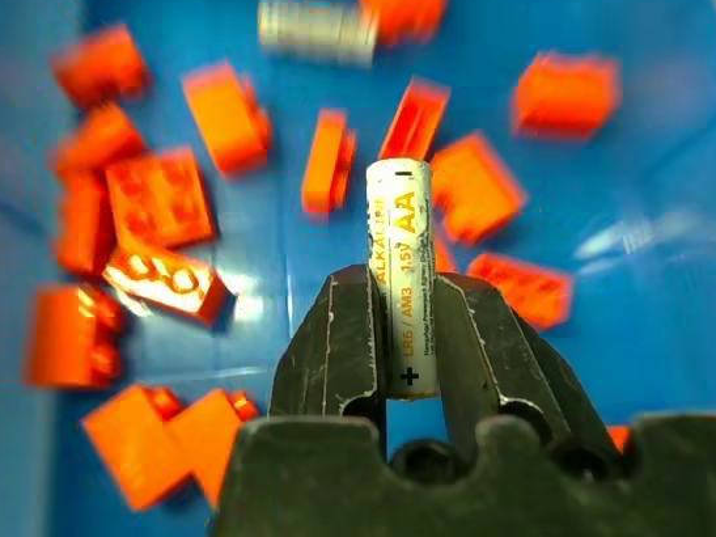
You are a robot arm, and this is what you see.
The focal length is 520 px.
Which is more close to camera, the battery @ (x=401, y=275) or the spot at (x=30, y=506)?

the battery @ (x=401, y=275)

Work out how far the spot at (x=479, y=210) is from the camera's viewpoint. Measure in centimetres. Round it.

about 17cm

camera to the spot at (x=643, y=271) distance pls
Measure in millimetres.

about 180mm

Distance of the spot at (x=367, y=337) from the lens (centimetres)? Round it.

about 7cm

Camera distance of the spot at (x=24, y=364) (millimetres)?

about 154mm

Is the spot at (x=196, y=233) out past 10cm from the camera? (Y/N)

Y

